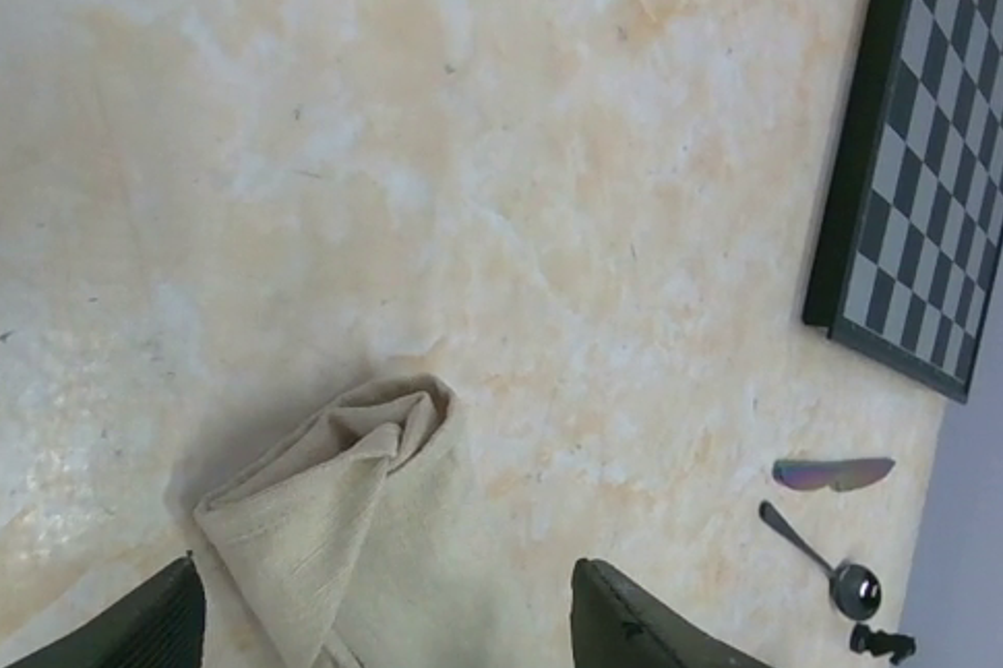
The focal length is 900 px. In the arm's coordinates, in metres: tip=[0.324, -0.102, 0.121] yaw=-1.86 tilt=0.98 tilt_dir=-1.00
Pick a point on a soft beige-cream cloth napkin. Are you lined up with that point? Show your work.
Soft beige-cream cloth napkin: at (346, 530)
Spot straight below the gripper: (94, 488)
Offset right in the picture ≈ 0.064 m
Offset up in the picture ≈ -0.019 m
Picture right, in the arm's axes = (cos(yaw), sin(yaw)) = (cos(-1.86), sin(-1.86)) = (-0.285, -0.958)
Picture up, in the arm's axes = (-sin(yaw), cos(yaw)) = (0.958, -0.285)
Move = offset right × picture right + offset up × picture up = 0.064 × (-0.285, -0.958) + (-0.019) × (0.958, -0.285) = (-0.036, -0.056) m
New position = tip + move = (0.324, -0.102) + (-0.036, -0.056) = (0.288, -0.158) m
Length of the move = √((-0.036)² + (-0.056)²) = 0.067 m
Lined up (within 0.02 m)? 0.067 ≥ 0.02, so no
